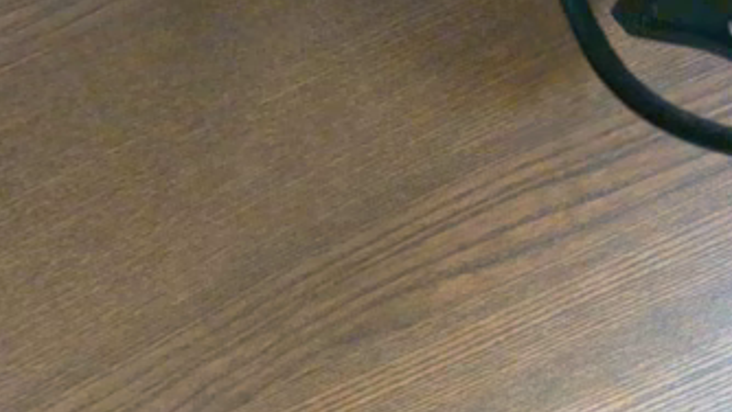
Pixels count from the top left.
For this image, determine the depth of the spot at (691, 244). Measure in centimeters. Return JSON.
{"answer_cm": 30.7}

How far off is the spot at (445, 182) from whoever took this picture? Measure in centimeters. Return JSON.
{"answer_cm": 30.0}

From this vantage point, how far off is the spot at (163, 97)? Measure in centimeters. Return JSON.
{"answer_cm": 29.2}

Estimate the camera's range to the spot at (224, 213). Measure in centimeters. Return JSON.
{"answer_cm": 28.6}

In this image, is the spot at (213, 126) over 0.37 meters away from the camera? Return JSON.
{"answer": false}

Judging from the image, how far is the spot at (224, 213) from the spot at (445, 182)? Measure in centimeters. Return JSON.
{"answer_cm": 9.0}

